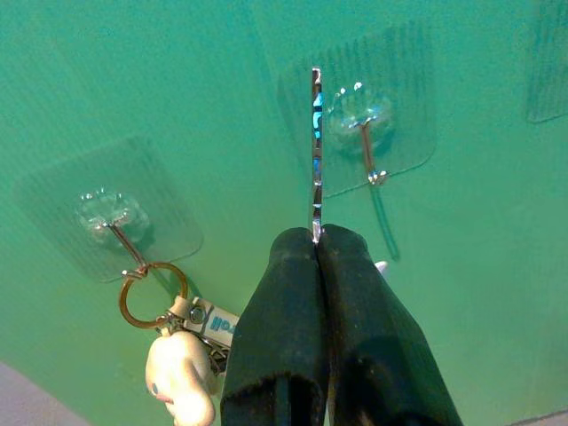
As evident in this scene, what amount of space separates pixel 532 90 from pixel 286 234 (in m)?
0.109

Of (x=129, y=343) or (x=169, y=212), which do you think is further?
(x=129, y=343)

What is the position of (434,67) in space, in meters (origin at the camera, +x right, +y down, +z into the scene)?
(0.050, -0.050, 0.123)

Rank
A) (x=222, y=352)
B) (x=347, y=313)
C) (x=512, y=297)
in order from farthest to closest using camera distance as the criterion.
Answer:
1. (x=512, y=297)
2. (x=222, y=352)
3. (x=347, y=313)

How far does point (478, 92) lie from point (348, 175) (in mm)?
55

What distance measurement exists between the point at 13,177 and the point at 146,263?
0.057 meters

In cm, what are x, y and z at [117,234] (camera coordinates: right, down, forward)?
(-6.8, 0.9, 14.5)

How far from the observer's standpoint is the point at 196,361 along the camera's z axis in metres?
0.152

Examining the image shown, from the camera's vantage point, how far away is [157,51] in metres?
0.108

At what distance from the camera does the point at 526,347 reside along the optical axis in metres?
0.258

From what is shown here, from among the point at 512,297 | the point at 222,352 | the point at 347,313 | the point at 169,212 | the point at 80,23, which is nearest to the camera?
the point at 347,313

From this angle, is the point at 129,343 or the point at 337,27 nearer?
the point at 337,27

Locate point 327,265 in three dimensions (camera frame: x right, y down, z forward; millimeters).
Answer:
(9, 11, 79)

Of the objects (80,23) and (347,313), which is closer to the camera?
(347,313)

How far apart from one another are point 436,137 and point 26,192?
0.152 metres

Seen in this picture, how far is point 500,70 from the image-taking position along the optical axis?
127 millimetres

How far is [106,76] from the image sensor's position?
0.110 meters

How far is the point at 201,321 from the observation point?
16.5 cm

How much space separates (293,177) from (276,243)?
0.050 m

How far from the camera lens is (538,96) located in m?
0.135

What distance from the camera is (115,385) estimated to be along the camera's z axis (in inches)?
8.28

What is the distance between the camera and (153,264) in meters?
0.155
